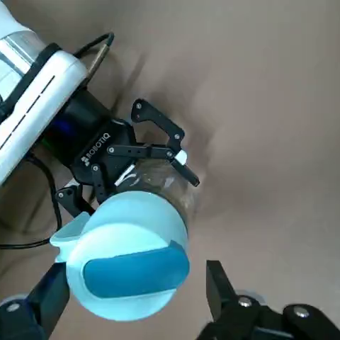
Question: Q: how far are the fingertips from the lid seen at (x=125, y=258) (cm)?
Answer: The fingertips are 2.8 centimetres from the lid seen at (x=125, y=258).

